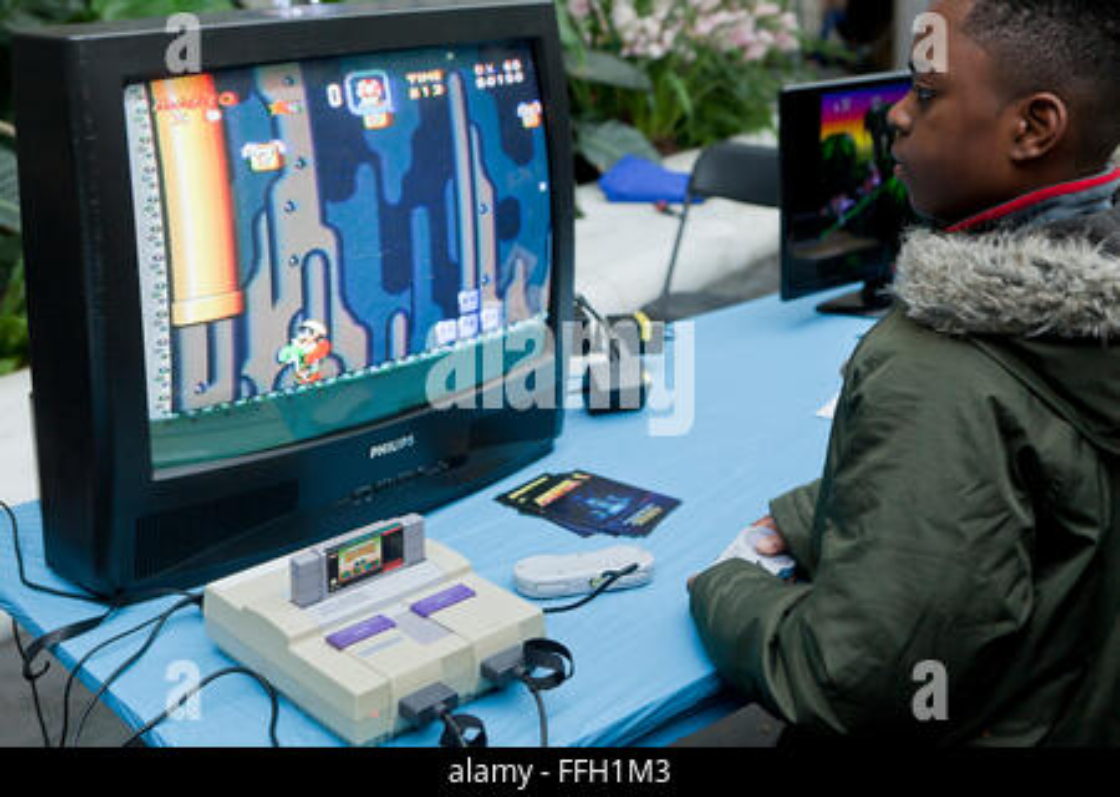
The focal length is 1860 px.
* **the monitor screen at <334, 240>/the computer monitor at <840, 190> farther from lens:** the computer monitor
* **the monitor screen at <334, 240> width:** 0.52 m
* **the computer monitor at <840, 190> distance from the monitor screen at <334, 240>:** 1.13 m
